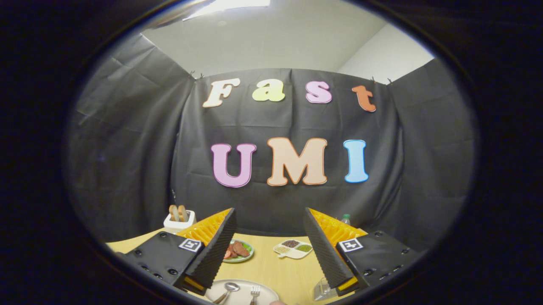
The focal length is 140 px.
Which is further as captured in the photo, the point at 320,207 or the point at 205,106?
the point at 205,106

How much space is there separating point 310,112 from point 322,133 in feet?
0.607

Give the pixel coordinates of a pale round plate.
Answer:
(265, 291)

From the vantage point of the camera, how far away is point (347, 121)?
0.820 m

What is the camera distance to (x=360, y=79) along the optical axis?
2.862ft

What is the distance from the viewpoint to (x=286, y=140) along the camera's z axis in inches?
32.76

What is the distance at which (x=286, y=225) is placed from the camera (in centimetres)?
75.0

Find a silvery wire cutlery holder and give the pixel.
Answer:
[323,290]

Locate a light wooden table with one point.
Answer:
[278, 267]

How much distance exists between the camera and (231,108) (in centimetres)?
91.3

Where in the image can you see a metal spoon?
(229, 289)

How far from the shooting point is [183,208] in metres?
0.490

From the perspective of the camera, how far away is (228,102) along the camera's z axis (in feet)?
3.041

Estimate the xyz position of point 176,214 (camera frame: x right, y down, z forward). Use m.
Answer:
(-0.426, 0.281, 0.446)

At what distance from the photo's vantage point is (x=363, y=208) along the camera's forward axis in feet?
2.317

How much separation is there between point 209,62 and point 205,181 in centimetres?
202.9

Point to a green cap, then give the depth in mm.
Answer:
[346, 216], 483 mm

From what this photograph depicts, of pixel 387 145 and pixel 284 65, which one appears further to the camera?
pixel 284 65

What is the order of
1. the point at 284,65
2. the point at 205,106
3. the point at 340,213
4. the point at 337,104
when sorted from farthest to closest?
the point at 284,65 > the point at 205,106 > the point at 337,104 > the point at 340,213

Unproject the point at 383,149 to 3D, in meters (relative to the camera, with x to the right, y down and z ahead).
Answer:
(0.754, -0.066, 0.742)

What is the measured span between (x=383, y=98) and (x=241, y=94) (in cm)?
119.1

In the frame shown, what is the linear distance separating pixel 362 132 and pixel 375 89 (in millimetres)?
581
